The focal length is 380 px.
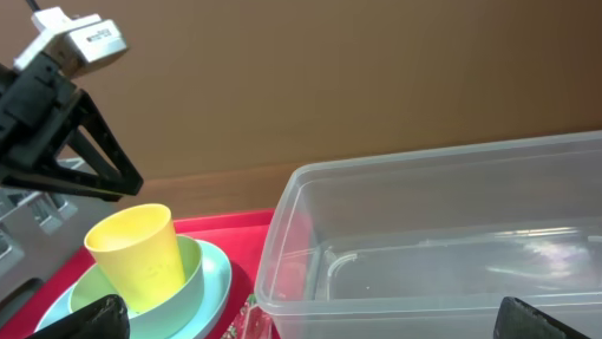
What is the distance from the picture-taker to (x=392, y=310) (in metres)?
0.200

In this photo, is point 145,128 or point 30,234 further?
point 145,128

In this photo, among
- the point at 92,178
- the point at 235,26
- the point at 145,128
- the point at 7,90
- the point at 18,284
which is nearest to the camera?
the point at 7,90

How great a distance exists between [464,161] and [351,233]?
0.428 ft

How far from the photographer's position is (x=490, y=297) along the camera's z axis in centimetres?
19.3

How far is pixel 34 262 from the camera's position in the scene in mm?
418

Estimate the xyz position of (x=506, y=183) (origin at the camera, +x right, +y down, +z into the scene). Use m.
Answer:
(0.188, 0.013, 0.342)

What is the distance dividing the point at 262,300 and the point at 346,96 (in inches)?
16.11

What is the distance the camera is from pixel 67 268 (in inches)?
17.36

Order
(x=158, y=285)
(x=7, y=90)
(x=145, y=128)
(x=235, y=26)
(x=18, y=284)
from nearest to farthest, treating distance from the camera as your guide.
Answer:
(x=7, y=90), (x=158, y=285), (x=18, y=284), (x=235, y=26), (x=145, y=128)

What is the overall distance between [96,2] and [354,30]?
0.374 m

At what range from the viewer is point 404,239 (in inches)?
15.09

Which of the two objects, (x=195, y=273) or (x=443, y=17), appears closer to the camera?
(x=195, y=273)

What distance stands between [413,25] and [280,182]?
0.290m

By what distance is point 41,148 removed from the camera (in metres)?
0.230

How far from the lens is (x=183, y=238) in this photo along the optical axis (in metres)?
0.365

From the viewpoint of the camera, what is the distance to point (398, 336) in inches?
8.47

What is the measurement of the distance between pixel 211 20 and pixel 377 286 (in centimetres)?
42.6

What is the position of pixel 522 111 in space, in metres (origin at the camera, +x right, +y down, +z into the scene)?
(0.325, -0.085, 0.550)

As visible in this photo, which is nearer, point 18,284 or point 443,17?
point 18,284

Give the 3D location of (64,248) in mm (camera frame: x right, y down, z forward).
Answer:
(-279, 93, 456)

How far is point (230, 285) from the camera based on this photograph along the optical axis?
1.152ft

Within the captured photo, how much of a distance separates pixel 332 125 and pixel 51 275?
0.414m
